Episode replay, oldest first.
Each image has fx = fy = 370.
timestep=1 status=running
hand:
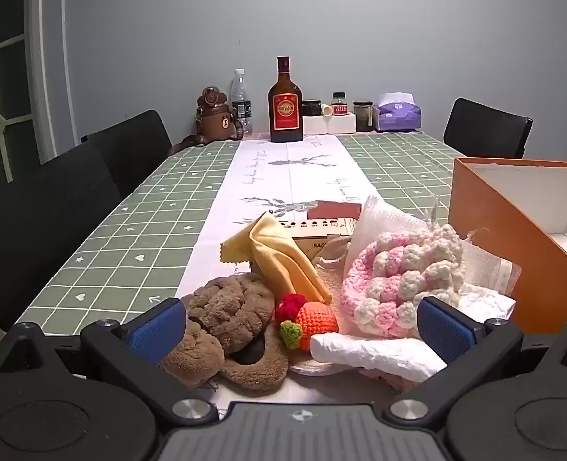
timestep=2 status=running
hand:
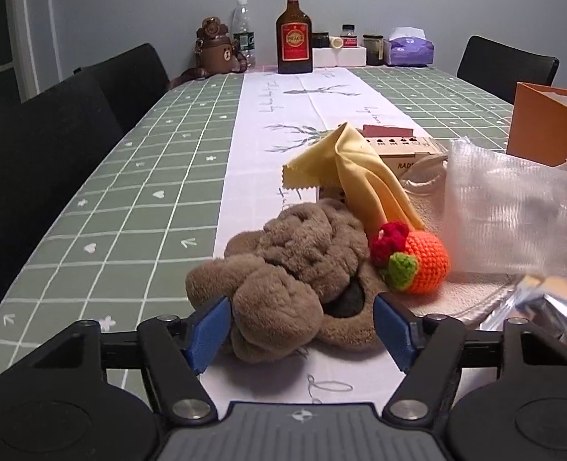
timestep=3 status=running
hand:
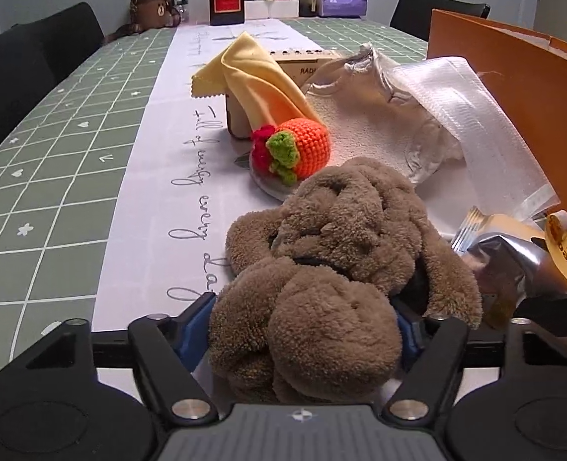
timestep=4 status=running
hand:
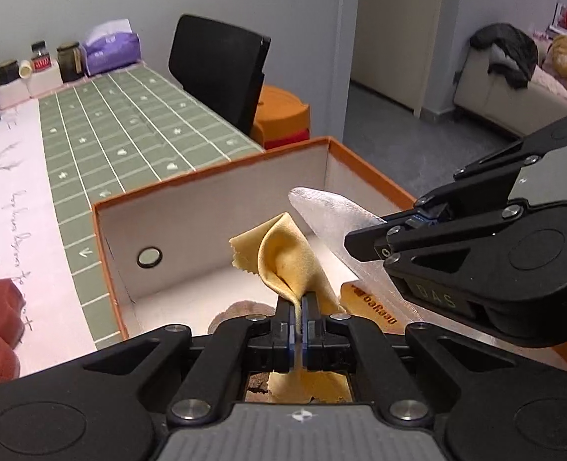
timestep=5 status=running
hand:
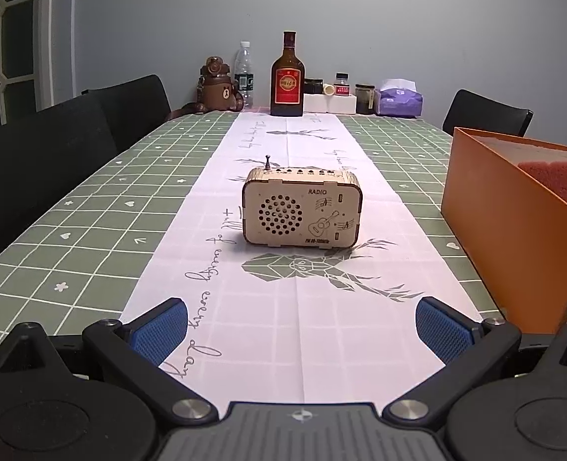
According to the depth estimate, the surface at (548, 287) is 21 cm from the camera.
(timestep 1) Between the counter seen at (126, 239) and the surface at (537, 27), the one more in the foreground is the counter seen at (126, 239).
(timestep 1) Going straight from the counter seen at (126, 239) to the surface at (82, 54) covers 98 cm.
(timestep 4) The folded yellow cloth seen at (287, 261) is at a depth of 15 cm.
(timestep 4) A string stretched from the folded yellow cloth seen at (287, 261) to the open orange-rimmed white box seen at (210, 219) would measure 18 cm.
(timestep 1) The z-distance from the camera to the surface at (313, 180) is 74 cm.
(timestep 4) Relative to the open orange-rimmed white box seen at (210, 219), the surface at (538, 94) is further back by 142 cm.
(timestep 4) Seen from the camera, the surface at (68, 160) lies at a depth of 51 cm.
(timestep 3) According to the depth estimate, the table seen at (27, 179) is 28 cm from the camera.
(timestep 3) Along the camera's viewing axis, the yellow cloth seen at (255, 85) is 26 cm out.
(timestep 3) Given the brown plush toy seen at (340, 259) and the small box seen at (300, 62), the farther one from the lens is the small box.
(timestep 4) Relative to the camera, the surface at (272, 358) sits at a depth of 10 cm.
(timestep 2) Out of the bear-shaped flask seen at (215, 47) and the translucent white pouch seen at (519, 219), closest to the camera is the translucent white pouch.
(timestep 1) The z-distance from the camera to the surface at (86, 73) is 113 cm.
